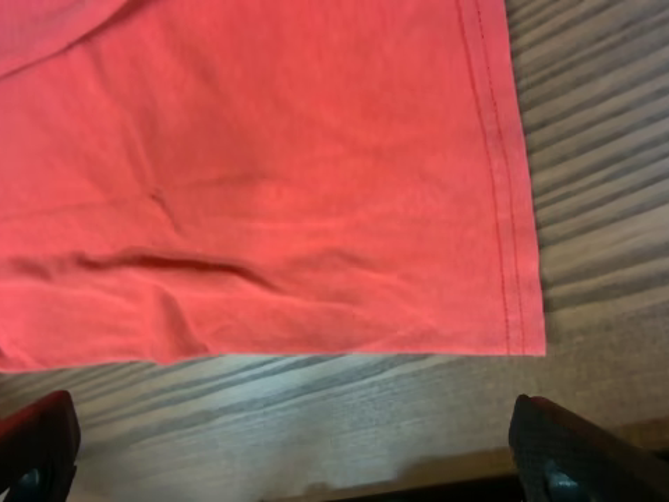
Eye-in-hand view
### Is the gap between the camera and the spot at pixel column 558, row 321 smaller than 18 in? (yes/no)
yes

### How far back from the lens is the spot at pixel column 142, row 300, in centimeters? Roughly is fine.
26 cm

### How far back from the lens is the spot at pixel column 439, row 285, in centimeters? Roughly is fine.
21 cm

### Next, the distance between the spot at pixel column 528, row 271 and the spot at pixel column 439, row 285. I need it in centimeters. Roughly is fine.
4 cm

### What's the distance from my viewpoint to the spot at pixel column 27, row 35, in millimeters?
206 mm

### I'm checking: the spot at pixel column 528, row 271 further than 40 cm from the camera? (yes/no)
no

